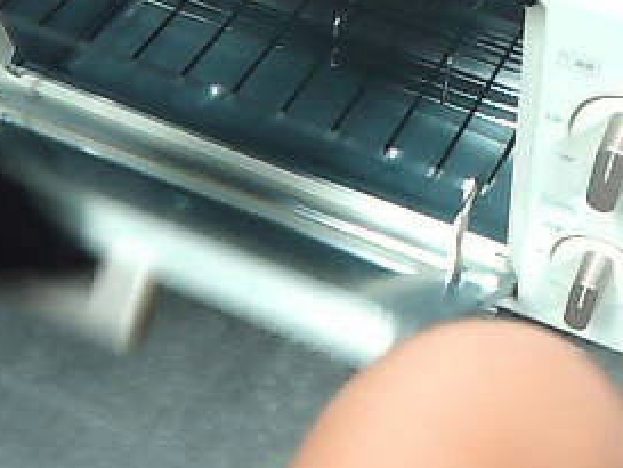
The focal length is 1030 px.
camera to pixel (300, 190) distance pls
45.3 centimetres.

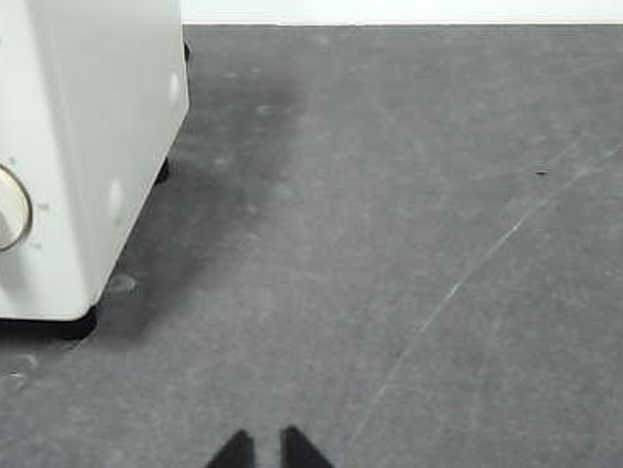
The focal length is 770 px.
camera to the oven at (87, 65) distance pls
27.8 centimetres.

